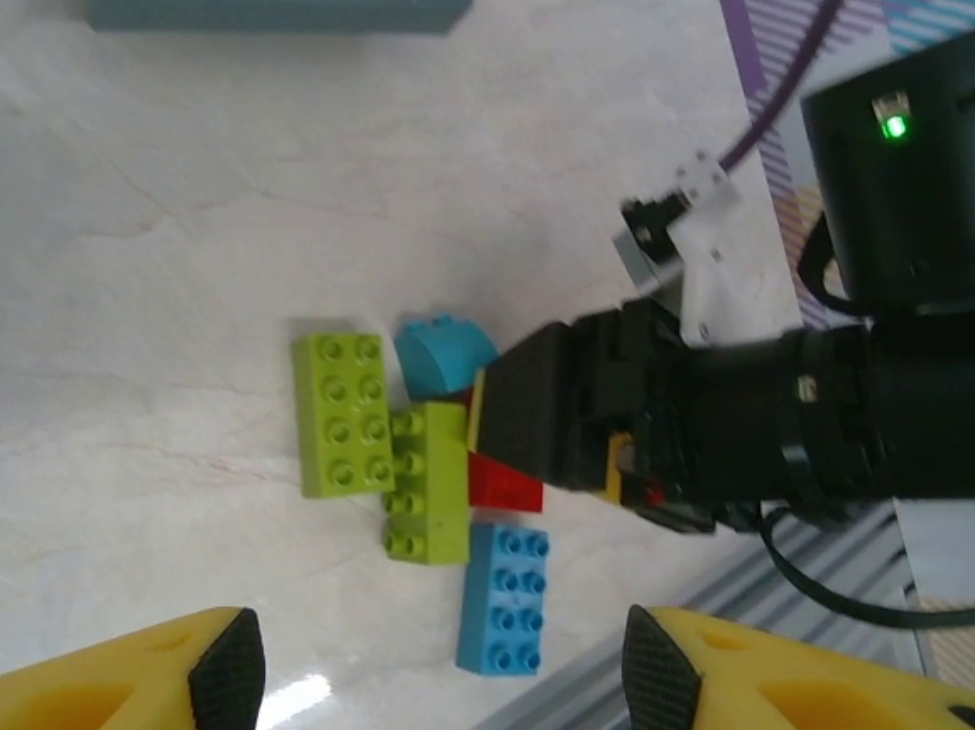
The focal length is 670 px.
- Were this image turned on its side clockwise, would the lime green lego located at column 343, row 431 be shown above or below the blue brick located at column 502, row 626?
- above
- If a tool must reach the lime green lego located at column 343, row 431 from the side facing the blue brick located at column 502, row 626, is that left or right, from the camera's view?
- right
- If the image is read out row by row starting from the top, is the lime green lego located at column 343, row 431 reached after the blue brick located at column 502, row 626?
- no
